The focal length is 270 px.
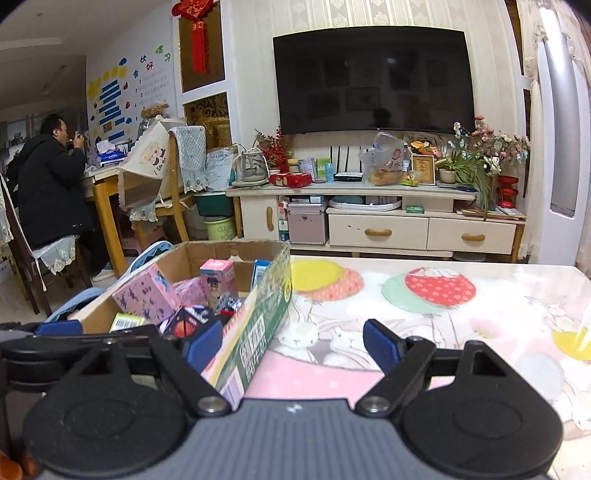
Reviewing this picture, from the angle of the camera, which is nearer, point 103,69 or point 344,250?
point 344,250

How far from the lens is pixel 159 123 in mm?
1298

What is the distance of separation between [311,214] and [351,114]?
0.65m

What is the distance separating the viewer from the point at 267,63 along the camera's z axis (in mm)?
1405

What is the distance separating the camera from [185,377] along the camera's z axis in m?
0.07

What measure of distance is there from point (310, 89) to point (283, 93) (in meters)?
0.17

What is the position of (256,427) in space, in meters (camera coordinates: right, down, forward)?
(-0.008, 0.035, 0.049)

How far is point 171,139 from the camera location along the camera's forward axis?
1.36 meters

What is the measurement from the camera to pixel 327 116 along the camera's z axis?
144.9cm

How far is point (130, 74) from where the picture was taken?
65.53 inches

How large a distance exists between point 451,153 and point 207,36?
1.79m

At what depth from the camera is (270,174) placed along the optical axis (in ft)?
5.11

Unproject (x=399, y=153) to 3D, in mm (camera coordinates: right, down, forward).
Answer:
(527, -533, 1246)

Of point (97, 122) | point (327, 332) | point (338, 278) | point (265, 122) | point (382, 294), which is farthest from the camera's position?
point (97, 122)

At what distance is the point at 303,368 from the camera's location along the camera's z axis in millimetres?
318

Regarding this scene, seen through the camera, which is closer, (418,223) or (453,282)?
(453,282)

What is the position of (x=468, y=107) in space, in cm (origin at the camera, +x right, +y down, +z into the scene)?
(98.2, -86.1, 115.4)

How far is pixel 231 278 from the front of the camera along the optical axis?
41.8cm

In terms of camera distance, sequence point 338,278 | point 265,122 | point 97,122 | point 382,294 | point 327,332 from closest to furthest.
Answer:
point 327,332, point 382,294, point 338,278, point 265,122, point 97,122

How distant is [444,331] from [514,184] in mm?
1461

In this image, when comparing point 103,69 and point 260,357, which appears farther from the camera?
point 103,69

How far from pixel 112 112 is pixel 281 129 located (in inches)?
68.99

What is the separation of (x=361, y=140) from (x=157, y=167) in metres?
1.21
